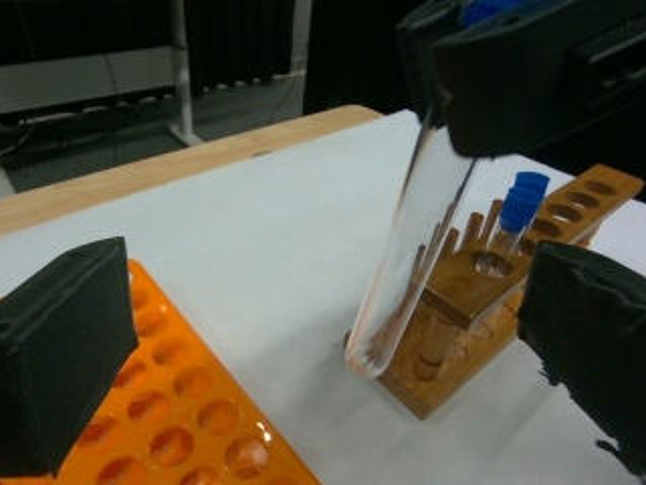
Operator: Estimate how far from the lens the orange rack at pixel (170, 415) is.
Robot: 188 mm.
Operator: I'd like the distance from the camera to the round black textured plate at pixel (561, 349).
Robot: The camera can't see the round black textured plate from here.
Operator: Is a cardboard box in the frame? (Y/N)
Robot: N.
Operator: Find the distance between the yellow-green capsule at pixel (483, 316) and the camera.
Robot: I don't see a yellow-green capsule.
